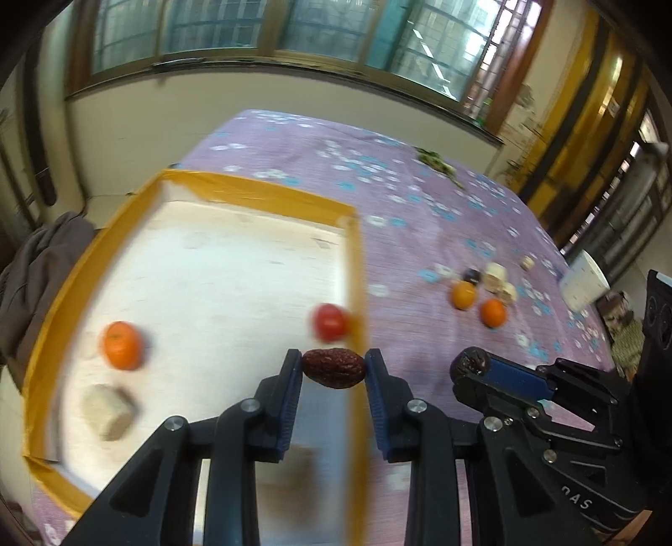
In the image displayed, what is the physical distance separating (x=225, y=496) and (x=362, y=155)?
1.796ft

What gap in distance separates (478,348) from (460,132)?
1.453 metres

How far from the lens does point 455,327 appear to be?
0.830ft

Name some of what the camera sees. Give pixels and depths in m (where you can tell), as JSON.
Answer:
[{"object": "wrinkled dark-red dried date", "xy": [333, 370], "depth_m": 0.112}, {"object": "red round fruit", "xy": [330, 321], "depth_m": 0.191}, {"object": "small orange citrus fruit", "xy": [122, 345], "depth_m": 0.127}, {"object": "grey garment", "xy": [38, 269]}, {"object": "pale white floor", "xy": [238, 259], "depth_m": 0.231}, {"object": "grille", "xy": [261, 30]}]

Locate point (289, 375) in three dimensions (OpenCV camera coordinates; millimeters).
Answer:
(-17, 34, 97)

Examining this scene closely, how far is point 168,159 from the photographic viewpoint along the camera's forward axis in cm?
113.7

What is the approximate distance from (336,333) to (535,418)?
0.146m

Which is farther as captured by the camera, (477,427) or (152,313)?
(152,313)

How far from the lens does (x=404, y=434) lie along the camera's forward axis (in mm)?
70

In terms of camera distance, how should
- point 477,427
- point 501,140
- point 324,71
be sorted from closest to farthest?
point 477,427 < point 324,71 < point 501,140

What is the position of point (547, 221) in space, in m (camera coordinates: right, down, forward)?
(1.292, -0.409, 1.103)

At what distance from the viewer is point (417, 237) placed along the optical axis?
331 mm

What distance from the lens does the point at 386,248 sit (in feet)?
0.989

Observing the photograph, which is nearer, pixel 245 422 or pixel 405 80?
pixel 245 422

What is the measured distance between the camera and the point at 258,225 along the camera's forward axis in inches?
10.42

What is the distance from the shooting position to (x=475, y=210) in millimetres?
466

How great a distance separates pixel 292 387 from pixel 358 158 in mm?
474

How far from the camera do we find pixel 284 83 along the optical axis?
91.5cm
